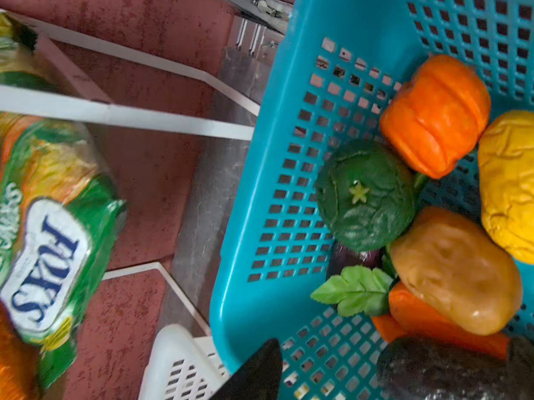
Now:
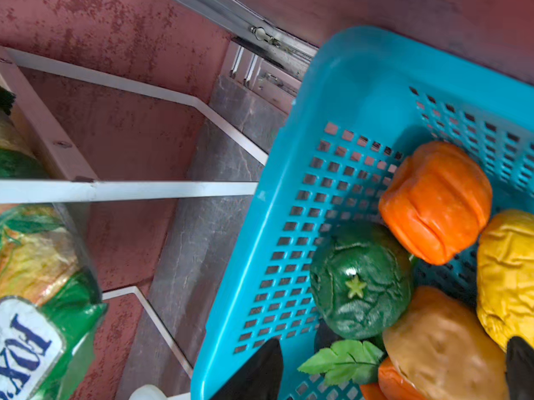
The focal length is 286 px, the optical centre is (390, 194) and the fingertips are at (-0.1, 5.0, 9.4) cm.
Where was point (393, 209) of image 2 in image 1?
[392, 118]
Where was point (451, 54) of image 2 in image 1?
out of view
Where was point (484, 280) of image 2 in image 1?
[485, 178]
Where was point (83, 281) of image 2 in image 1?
[103, 182]
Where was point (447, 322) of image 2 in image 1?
[452, 230]
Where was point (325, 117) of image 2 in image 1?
[321, 29]
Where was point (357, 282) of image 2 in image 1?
[360, 188]
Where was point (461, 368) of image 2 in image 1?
[467, 270]
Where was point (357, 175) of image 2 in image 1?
[357, 102]
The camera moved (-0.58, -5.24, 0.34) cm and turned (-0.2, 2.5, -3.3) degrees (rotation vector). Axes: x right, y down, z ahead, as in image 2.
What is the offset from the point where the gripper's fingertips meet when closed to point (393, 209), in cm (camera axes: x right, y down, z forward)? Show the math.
In image 1: (392, 118)
Lens distortion: small
With the camera's turn undone = (392, 118) rotated by (0.2, -2.5, 3.3) degrees = (384, 117)
Disparity in y = 117 - 209 = -92 px
Pixels from centre = 117 - 194 = -77 px
Depth = (focal length × move down - pixels from centre × move ahead) / disparity = (286 × (-5.24) - (-77) × 0.34) / (-92) = (-1498.64 - (-26.18)) / (-92) = -1472.46 / (-92) = 16.0 cm
Right of the camera = (x - centre x) × depth / focal length = (393 - 390) × 16.0 / 286 = 0.2 cm
Down from the camera = (y - centre y) × depth / focal length = (209 - 194) × 16.0 / 286 = 0.8 cm
Offset = (right, down, depth) - fingertips = (0.2, 0.8, 16.0) - (-0.1, 5.0, 9.4) = (0.3, -4.2, 6.6) cm
Between the fingers? no
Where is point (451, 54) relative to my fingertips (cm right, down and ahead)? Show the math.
In image 1: out of view, so can't triangulate
Depth by eye ≈ 12.1 cm
Right of the camera ≈ 2.6 cm
Down from the camera ≈ -5.6 cm
Offset = (right, down, depth) - fingertips = (2.6, -5.6, 12.1) - (-0.1, 5.0, 9.4) = (2.7, -10.6, 2.7) cm
Between the fingers? no
